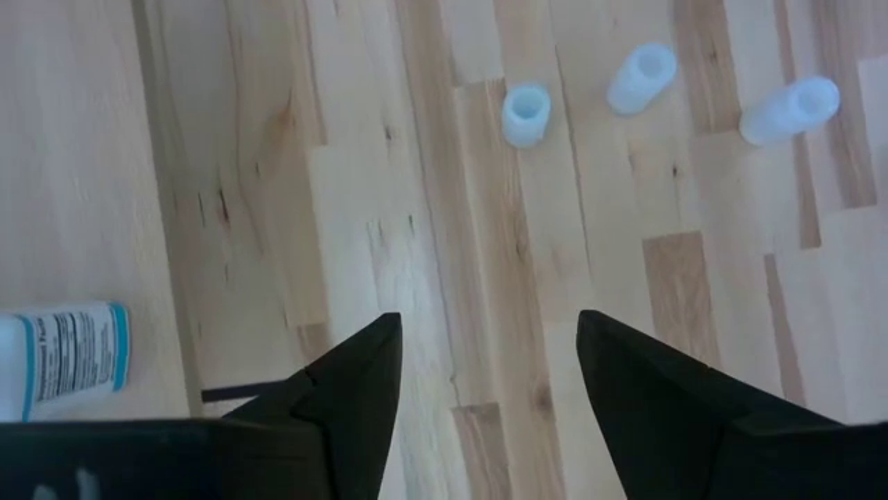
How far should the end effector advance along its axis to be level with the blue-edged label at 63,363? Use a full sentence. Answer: The forward distance from the fingertips along the approach axis to the blue-edged label at 63,363 is 7.6 cm.
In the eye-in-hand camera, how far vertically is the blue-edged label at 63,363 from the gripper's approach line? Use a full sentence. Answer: In the eye-in-hand camera, the up/down gap between the gripper's aim and the blue-edged label at 63,363 is 6.0 cm down.
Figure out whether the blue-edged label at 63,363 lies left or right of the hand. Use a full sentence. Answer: The blue-edged label at 63,363 is positioned to the gripper's left.
